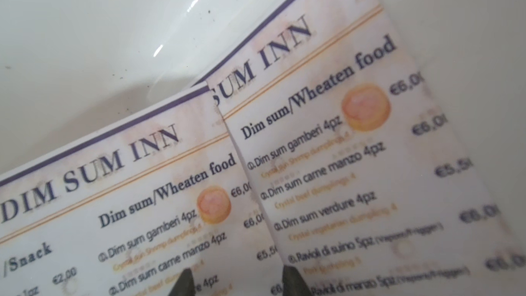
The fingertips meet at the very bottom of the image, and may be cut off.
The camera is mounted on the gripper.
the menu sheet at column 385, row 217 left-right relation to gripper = right
